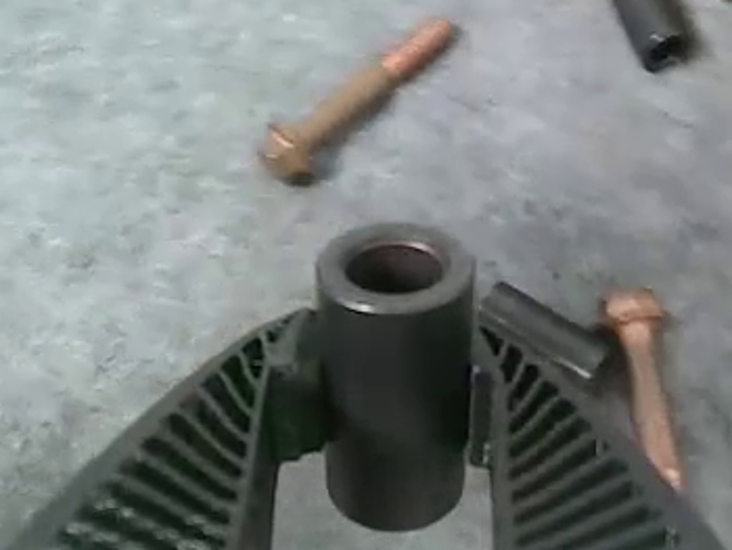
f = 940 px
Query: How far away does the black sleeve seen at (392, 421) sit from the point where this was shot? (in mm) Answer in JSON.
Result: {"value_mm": 116}
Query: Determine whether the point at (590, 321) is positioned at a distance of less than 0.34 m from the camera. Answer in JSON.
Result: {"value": true}
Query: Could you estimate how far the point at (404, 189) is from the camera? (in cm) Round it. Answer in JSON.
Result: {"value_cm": 28}
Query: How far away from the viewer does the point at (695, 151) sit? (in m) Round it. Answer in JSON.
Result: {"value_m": 0.27}
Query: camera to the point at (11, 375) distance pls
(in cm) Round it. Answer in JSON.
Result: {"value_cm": 28}
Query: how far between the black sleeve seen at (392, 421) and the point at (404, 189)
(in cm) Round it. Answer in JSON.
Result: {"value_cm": 17}
